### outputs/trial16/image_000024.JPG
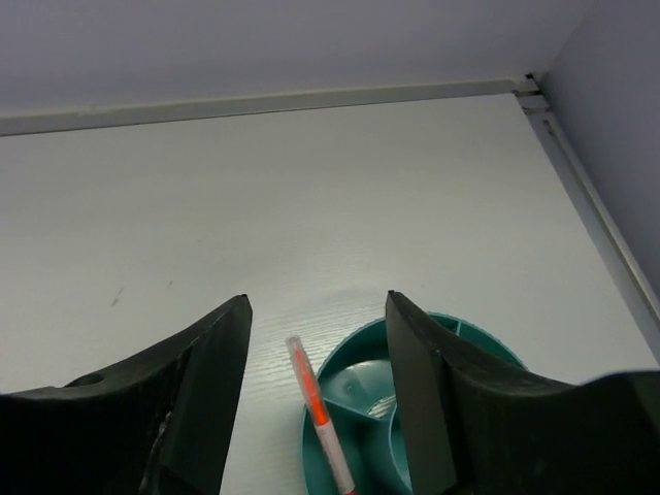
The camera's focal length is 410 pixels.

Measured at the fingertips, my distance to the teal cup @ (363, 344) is five inches.
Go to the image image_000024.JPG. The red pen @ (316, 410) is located four inches from the end effector's fingertips.
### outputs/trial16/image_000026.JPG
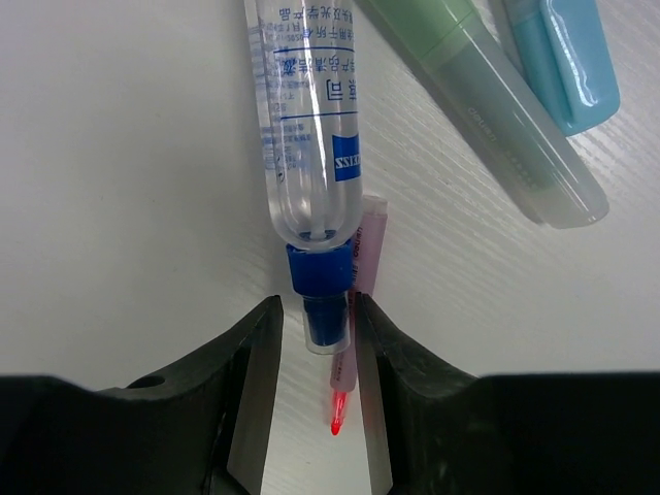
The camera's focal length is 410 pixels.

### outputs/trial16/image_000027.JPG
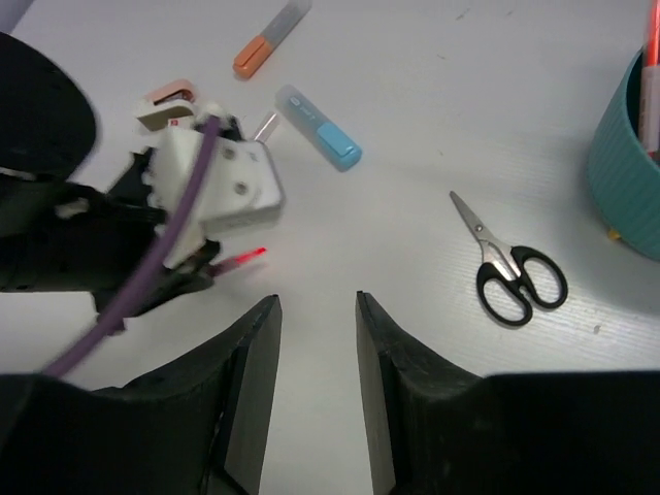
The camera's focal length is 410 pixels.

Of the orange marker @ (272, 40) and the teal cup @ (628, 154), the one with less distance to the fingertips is the teal cup.
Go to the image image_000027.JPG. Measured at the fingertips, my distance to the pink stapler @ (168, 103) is fourteen inches.
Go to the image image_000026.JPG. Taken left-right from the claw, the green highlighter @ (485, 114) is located two inches right.
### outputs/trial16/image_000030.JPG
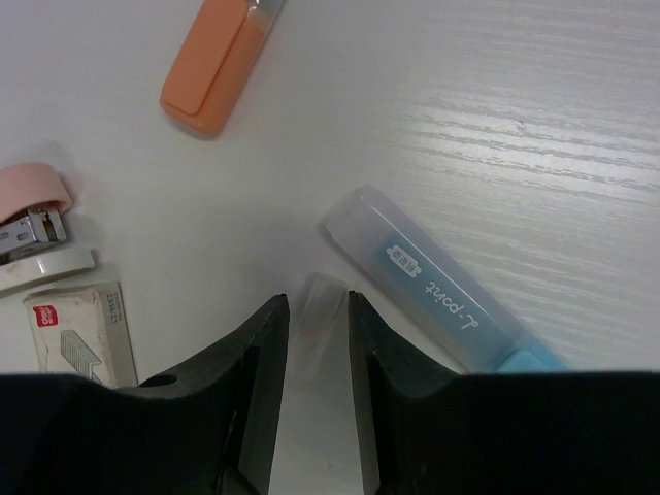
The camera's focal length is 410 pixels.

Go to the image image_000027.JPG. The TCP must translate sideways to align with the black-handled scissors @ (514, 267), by five inches right.
